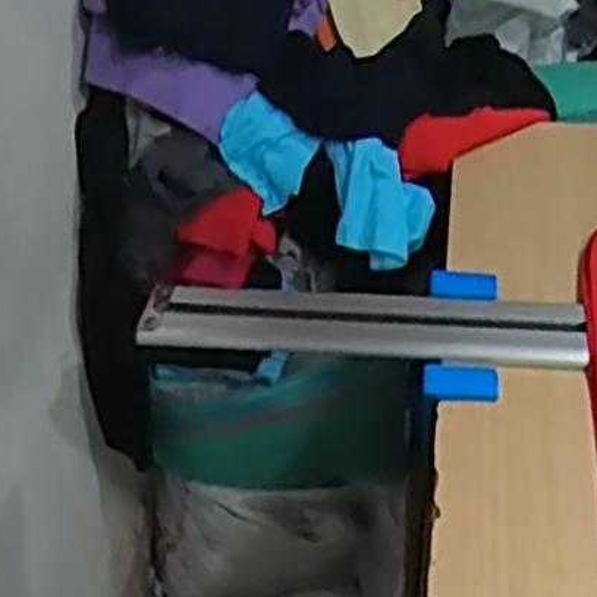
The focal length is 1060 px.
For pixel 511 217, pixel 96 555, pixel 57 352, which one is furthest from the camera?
pixel 96 555

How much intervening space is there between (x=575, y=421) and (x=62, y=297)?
2.312 feet

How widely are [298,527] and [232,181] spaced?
0.519 meters

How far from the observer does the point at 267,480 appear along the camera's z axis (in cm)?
151.3

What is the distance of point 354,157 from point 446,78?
1.095ft

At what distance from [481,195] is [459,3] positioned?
2.239 ft

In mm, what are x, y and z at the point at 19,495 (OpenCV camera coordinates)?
(-326, 229, 1267)

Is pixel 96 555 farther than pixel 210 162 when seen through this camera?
Yes

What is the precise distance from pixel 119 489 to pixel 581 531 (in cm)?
89.1

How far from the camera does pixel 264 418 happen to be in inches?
58.02

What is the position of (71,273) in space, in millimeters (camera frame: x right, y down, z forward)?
(-287, -32, 1352)

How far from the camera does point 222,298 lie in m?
1.090

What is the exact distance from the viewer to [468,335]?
1.008m

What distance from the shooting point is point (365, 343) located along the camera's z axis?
101.1cm

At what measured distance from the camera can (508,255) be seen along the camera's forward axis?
1.175m

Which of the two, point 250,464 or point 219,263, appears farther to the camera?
point 250,464

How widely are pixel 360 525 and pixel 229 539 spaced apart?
19.5 cm

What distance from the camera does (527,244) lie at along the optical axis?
1.184 metres

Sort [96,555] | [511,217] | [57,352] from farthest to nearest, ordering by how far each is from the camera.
[96,555]
[57,352]
[511,217]

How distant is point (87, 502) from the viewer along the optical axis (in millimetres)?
1434

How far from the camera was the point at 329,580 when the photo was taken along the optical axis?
1.517 meters

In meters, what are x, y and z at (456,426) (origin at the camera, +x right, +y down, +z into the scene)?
(0.137, 0.110, 0.917)

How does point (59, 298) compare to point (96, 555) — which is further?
point (96, 555)
